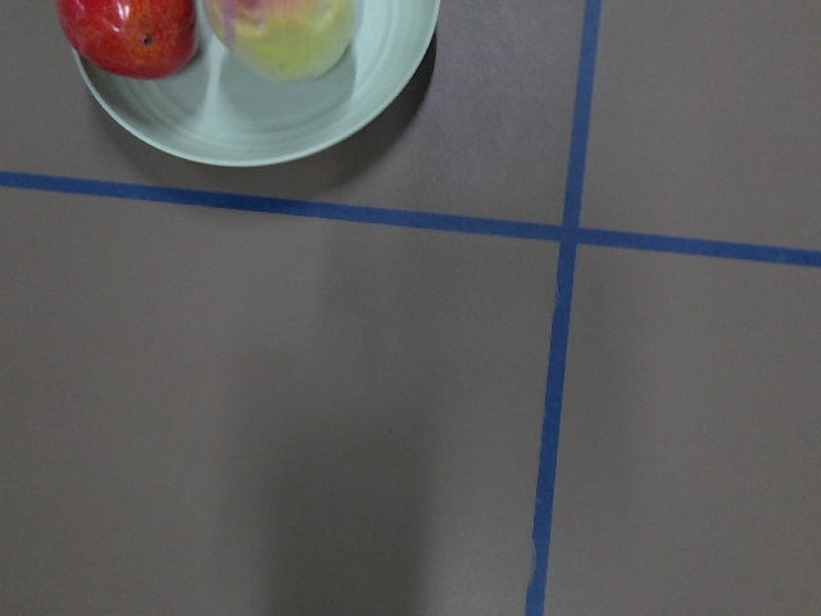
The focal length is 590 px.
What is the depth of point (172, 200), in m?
0.373
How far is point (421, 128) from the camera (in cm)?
37.1
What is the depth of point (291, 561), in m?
0.342
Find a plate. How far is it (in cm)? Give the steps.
Location: (221, 114)
Edges: (93, 93), (410, 78)
Span in the image = √((410 − 93)² + (93 − 78)²) = 317 px
True span ≈ 18.7 cm
Depth = focal length × true span / span in the image = 590 × 18.7 / 317 = 34.8 cm
